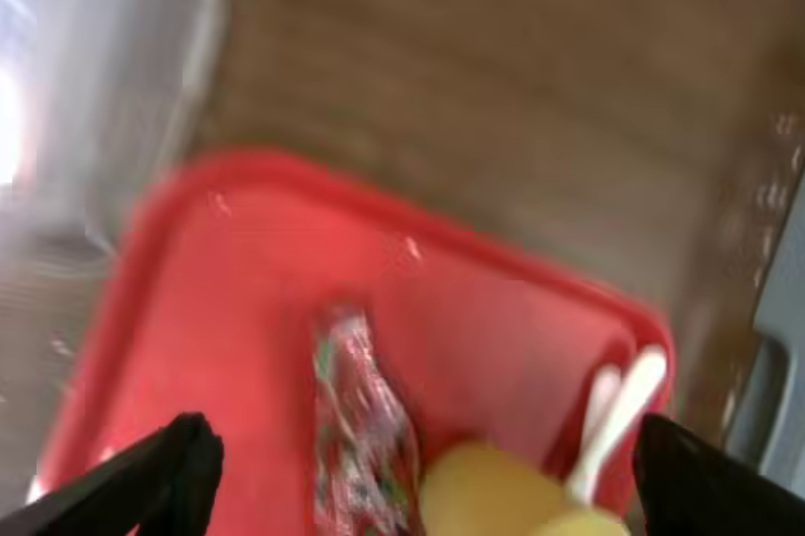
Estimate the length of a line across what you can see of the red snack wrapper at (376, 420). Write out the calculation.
Physical size ~ 4.8 cm
Endpoints: (316, 421), (412, 420)
Size in pixels = sqrt((412 - 316)**2 + (421 - 420)**2) = 96 px
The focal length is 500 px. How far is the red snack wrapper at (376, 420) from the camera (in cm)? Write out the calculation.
Depth = focal length * physical size / size in pixels = 500 * 4.8 / 96 = 25.0 cm
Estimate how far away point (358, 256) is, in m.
0.228
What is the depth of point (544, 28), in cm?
25.1
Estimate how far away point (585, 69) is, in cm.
26.4
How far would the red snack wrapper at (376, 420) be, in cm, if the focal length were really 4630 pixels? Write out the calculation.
Depth = focal length * physical size / size in pixels = 4630 * 4.8 / 96 = 231.5 cm
